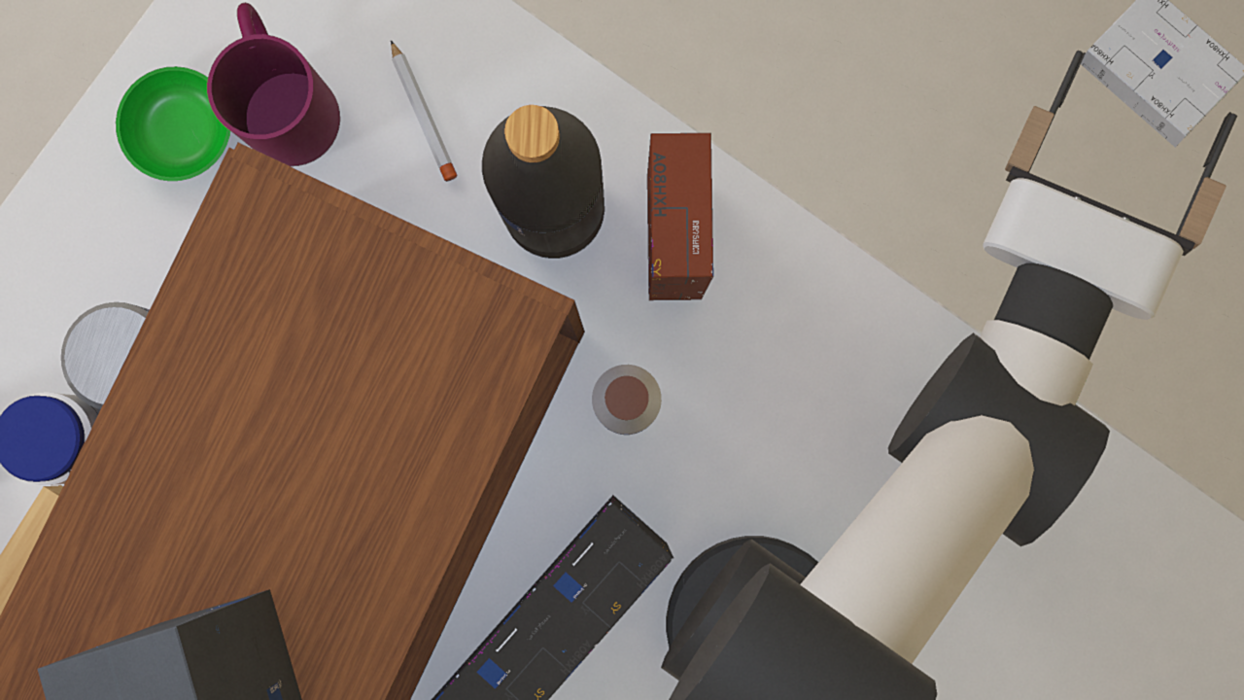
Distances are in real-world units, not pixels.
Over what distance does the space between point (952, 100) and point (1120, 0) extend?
0.255 m

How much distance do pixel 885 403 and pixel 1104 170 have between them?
1.054 metres

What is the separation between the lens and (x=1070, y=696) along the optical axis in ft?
4.001

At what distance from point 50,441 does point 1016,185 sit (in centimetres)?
66.5

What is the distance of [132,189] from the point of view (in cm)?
124.2

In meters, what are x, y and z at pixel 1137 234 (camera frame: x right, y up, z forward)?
(0.339, 0.076, 1.100)

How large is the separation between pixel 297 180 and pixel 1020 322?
1.547ft

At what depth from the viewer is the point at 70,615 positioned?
0.961 meters

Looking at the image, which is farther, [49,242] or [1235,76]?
[49,242]

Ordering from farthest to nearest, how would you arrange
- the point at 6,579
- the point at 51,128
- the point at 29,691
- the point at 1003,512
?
the point at 51,128, the point at 6,579, the point at 1003,512, the point at 29,691

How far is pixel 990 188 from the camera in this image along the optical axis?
2.155 meters

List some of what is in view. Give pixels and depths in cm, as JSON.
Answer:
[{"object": "bottle", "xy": [626, 399], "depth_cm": 113.1}, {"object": "jar", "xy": [44, 437], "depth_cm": 110.7}]

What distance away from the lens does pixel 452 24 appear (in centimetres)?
124.9

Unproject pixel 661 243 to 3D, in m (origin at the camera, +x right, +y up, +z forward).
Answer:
(0.025, 0.068, 1.069)

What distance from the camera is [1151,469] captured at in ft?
4.033

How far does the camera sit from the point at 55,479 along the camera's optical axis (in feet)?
3.684

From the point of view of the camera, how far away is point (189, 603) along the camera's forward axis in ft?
3.153

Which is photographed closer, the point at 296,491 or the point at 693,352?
the point at 296,491
